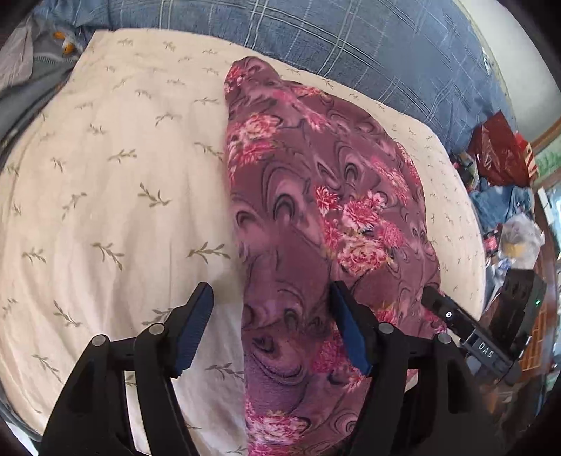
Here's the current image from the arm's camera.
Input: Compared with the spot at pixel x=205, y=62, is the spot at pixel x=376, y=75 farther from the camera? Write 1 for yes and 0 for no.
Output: 1
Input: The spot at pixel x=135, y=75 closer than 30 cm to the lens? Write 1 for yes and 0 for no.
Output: 1
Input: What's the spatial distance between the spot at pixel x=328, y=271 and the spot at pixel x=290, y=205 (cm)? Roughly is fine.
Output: 4 cm
